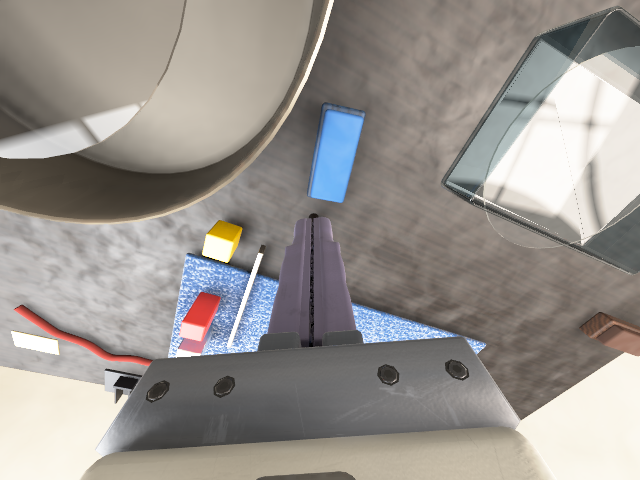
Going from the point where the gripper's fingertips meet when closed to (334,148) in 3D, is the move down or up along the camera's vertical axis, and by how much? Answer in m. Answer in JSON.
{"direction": "up", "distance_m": 0.094}

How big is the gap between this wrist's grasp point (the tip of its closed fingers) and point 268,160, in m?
0.18

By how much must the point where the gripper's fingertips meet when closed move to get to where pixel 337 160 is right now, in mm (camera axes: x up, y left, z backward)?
(82, -24, -103)

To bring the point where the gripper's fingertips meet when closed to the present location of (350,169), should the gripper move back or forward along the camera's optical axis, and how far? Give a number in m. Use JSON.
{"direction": "forward", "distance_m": 0.109}

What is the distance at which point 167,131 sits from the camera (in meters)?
0.29

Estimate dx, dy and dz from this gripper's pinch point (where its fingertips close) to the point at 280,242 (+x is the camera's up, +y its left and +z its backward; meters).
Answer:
(-0.012, 0.057, -0.201)

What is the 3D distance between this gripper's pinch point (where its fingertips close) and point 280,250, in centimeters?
21.7

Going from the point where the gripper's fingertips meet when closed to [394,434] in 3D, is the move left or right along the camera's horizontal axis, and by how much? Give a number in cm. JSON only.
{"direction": "right", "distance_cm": 1.8}

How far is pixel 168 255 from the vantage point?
376 mm

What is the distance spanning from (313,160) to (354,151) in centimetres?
5.1

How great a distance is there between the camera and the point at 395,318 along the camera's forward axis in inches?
17.08

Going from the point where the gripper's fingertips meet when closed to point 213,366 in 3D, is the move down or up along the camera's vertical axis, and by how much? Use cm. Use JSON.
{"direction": "down", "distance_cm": 3.9}

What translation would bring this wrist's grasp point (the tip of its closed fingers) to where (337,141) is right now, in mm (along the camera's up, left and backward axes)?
(100, -24, -94)

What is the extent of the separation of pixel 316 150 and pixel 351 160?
44mm

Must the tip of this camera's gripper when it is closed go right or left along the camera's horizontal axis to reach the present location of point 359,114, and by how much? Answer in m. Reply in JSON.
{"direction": "right", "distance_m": 0.048}

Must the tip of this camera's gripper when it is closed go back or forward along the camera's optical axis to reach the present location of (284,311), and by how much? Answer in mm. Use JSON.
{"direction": "back", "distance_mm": 81}

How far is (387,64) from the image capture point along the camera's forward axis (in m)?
0.27

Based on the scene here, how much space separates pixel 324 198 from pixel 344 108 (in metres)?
0.10

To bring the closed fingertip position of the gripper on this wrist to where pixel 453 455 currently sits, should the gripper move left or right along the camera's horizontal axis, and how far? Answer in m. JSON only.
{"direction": "right", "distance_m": 0.027}

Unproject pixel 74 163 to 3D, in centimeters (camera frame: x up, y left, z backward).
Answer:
(9.0, 29.0, -28.2)
